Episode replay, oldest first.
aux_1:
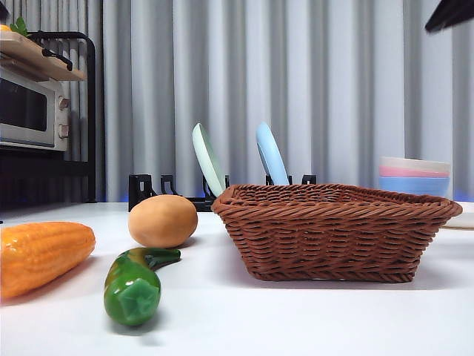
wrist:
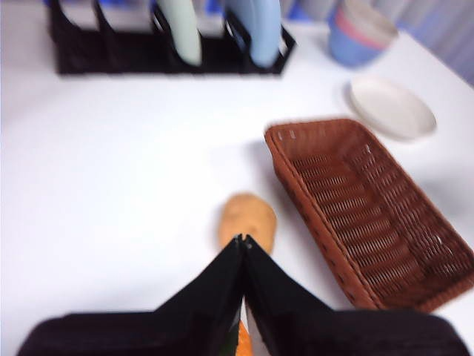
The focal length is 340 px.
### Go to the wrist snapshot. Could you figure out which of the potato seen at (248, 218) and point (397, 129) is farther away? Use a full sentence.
Of the pair the potato seen at (248, 218) and point (397, 129), the one farther out is point (397, 129).

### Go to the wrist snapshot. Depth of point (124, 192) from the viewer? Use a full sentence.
Seen from the camera, point (124, 192) lies at a depth of 41cm.

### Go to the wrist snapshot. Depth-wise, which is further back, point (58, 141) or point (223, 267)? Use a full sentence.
Out of point (58, 141) and point (223, 267), the one further from the camera is point (58, 141).

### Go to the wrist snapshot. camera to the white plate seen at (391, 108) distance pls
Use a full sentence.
In camera coordinates, the white plate seen at (391, 108) has a depth of 72cm.

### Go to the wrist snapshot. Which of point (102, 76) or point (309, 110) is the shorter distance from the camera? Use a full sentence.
When point (102, 76) and point (309, 110) are compared by distance to the camera, the closer is point (102, 76).

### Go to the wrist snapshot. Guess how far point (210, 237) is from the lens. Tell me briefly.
Along the camera's viewing axis, point (210, 237) is 40cm out.

